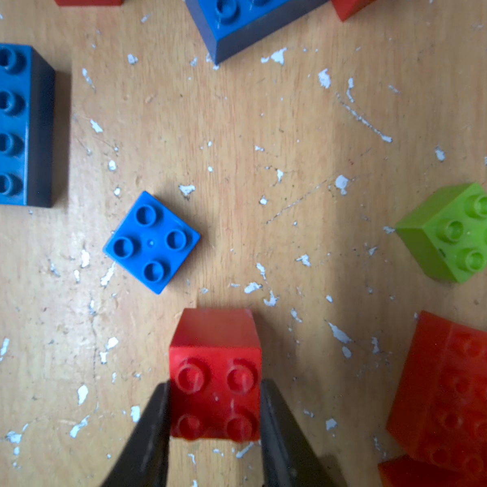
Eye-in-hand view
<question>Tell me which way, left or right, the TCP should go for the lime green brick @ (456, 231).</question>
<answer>right</answer>
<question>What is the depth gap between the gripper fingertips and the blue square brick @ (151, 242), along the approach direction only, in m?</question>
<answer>0.043 meters</answer>
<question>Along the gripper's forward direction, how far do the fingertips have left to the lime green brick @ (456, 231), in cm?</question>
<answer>4.7 centimeters</answer>
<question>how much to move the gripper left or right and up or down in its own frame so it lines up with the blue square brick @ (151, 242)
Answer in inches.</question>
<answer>left by 1.0 inches and up by 1.4 inches</answer>
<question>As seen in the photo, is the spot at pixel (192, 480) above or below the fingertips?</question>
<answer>below</answer>
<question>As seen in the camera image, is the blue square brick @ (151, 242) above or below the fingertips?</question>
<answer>above</answer>
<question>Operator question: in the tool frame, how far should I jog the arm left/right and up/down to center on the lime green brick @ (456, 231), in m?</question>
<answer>right by 0.109 meters and up by 0.038 meters</answer>
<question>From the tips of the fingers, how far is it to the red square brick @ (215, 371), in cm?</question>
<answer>1.3 centimeters</answer>
